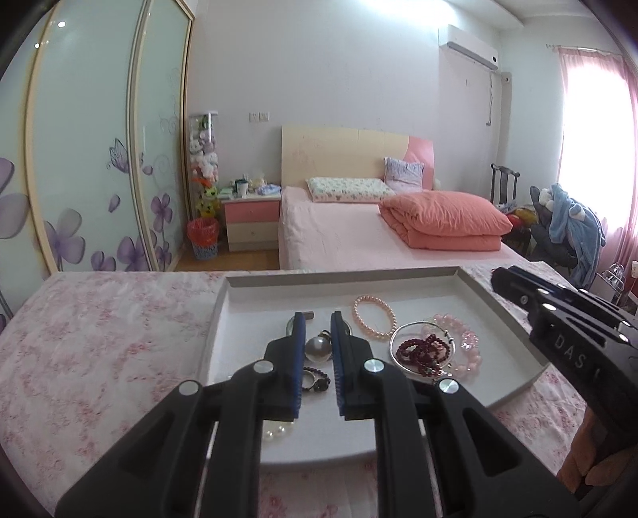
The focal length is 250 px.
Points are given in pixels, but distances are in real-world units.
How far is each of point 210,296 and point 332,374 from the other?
0.606 feet

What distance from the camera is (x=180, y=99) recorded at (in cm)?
150.1

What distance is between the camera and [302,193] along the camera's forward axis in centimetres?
188.5

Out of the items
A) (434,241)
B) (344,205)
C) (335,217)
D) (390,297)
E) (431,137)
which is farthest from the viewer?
(431,137)

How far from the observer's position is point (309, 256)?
104.9 cm

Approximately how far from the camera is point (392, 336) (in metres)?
0.236

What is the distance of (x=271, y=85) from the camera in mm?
1670

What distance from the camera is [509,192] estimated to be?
2.019m

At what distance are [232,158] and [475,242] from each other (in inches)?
76.93

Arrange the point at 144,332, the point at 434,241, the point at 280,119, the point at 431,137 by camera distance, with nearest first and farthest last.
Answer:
1. the point at 144,332
2. the point at 434,241
3. the point at 280,119
4. the point at 431,137

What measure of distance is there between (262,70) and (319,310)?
7.131 ft

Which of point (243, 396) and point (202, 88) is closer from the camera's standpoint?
point (243, 396)

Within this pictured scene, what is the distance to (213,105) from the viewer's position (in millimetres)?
1656

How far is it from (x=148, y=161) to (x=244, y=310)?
60.36 inches

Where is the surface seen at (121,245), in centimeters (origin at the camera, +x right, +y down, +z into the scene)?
(-105.9, -7.9, 99.9)

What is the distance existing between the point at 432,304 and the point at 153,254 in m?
1.595

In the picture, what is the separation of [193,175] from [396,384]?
213.0 cm

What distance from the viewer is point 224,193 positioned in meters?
1.836

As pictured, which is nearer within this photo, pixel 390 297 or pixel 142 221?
pixel 390 297

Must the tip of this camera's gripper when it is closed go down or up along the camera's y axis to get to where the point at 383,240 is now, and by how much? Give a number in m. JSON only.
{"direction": "up", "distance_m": 0.137}

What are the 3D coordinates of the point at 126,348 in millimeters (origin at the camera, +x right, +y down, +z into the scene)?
(-208, 96, 192)

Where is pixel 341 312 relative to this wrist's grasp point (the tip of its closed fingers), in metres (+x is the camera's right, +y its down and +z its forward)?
(0.027, 0.025, 0.145)

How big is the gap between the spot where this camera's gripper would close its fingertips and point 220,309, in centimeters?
14.7

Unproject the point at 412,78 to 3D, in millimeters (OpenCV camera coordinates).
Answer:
(918, -1759, 1762)

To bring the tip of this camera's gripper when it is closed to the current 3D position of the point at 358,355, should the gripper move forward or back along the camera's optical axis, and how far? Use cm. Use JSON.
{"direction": "back", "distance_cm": 4.6}

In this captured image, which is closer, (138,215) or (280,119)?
(138,215)

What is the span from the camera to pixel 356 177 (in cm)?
209.1
